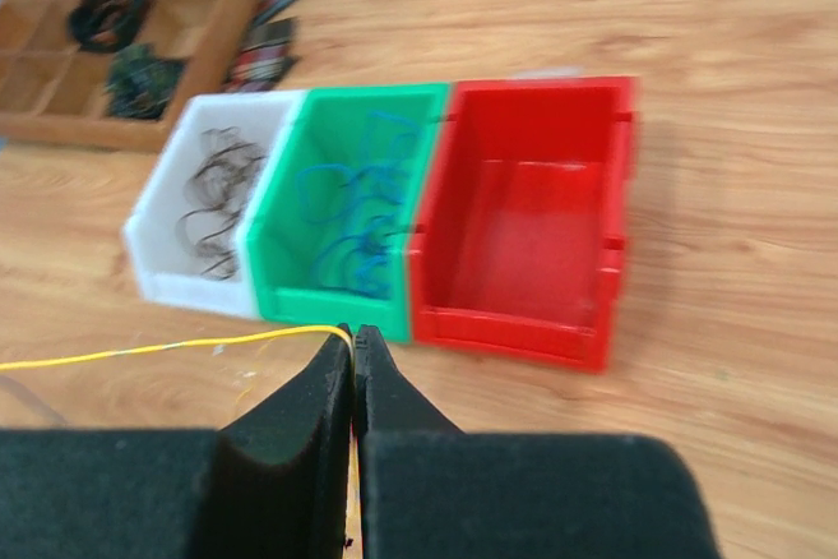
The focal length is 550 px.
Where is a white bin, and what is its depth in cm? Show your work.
Position in the image: (174, 283)
Opposite edges: (184, 307), (228, 94)
Apparent size = √((228 − 184)² + (307 − 94)²) = 217 px
Actual size ≈ 18.5 cm
Distance = focal length × actual size ÷ apparent size = 550 × 18.5 ÷ 217 = 46.9 cm
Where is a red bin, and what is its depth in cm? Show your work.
Position in the image: (519, 241)
Opposite edges: (499, 352), (546, 80)
Apparent size = √((546 − 499)² + (352 − 80)²) = 276 px
Actual size ≈ 18.1 cm
Distance = focal length × actual size ÷ apparent size = 550 × 18.1 ÷ 276 = 36.1 cm
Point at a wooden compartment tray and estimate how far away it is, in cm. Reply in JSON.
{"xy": [23, 92], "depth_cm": 65.9}
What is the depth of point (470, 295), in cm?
39.3
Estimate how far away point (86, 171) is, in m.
0.629
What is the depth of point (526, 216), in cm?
40.9
